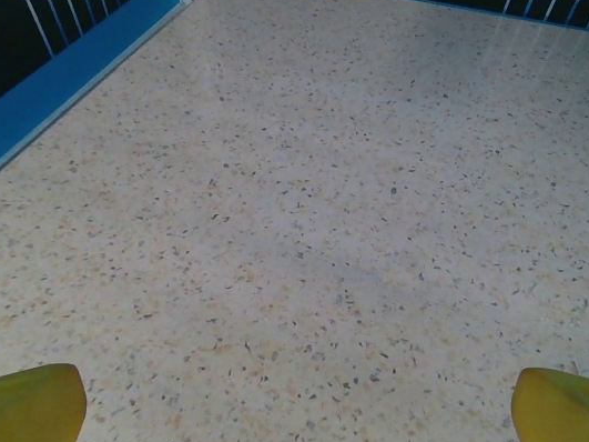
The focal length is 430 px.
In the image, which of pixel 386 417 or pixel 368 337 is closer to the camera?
pixel 386 417

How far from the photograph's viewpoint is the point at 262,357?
0.604 feet

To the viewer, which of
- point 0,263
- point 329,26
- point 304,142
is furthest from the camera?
point 329,26

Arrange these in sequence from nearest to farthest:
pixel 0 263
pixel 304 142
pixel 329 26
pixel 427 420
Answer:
pixel 427 420, pixel 0 263, pixel 304 142, pixel 329 26

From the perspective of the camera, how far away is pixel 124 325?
0.632 ft

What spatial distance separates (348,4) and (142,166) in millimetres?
258

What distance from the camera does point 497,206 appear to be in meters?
0.242

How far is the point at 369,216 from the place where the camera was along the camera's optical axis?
23.7cm

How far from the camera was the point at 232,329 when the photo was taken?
192mm

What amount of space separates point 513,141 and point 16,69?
0.361m

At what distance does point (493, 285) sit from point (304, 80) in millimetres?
196

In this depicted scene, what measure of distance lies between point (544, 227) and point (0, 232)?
0.957 ft

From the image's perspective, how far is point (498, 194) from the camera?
0.814ft

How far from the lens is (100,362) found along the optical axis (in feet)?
0.596

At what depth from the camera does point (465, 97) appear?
1.015 ft

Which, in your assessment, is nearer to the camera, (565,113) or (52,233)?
(52,233)

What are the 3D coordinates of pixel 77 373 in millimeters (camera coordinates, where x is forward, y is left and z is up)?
(92, 47, -33)

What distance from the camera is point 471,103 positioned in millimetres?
305

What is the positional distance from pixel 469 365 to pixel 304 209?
0.113 m

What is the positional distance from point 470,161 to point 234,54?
0.198m

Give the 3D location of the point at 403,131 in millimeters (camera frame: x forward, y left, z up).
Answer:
(283, -71, 58)

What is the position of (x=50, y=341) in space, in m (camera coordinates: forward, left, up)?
(0.188, 0.108, -0.053)

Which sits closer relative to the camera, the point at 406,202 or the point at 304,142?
the point at 406,202
